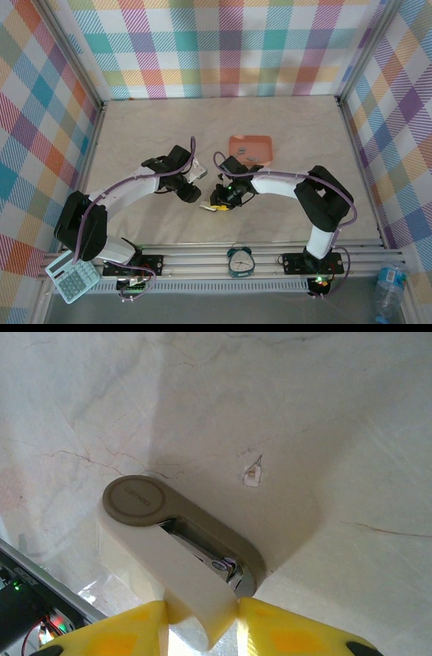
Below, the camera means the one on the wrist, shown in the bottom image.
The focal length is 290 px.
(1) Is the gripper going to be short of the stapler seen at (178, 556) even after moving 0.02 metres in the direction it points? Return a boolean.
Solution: false
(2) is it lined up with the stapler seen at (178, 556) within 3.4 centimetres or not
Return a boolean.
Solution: true
